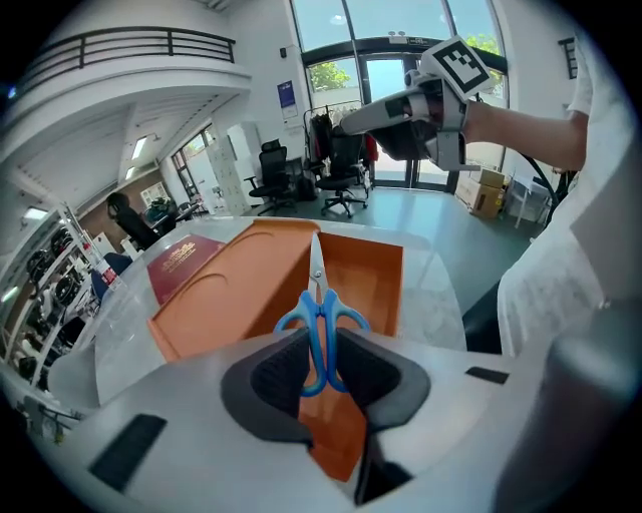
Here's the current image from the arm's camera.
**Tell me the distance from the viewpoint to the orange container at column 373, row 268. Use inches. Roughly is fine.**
about 9 in

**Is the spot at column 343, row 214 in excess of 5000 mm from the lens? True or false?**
false

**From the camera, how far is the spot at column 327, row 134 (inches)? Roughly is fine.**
about 82 in

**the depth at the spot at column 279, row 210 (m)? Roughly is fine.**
about 2.51 m

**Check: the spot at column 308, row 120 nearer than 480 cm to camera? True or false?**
true

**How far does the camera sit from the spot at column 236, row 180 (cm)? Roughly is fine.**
about 290 cm

